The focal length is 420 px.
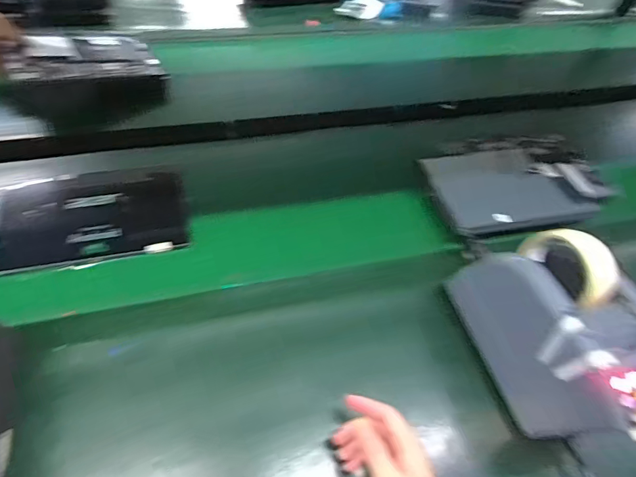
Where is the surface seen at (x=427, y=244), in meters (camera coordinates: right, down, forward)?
(0.154, 0.008, 0.622)

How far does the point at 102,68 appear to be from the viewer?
70.5 centimetres

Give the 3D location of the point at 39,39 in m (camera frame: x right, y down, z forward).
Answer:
(-0.511, -0.365, 0.707)

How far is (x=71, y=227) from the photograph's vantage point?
534 mm

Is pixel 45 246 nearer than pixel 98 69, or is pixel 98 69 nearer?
pixel 45 246

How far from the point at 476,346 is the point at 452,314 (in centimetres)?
4.7

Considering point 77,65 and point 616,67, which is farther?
point 616,67

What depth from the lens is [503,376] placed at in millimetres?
491

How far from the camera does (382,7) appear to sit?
110.5cm

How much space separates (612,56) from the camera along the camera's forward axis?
3.607 feet

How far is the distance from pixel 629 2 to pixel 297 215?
1213 mm

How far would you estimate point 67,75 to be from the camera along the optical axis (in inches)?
26.11

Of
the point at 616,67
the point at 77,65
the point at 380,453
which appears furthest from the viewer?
the point at 616,67

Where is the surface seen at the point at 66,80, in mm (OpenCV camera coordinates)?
(-428, -269, 659)

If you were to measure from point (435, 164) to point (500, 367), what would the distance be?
35.8cm

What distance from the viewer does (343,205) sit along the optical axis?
63.6cm

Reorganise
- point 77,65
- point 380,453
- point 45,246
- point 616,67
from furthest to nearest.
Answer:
point 616,67, point 77,65, point 45,246, point 380,453

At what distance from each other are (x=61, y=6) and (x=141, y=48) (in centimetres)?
24.1

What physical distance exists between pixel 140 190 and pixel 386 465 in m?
0.479

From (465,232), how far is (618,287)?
7.73 inches

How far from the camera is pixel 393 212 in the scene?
62.6 centimetres

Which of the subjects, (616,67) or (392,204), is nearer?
(392,204)

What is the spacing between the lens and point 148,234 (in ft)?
1.805
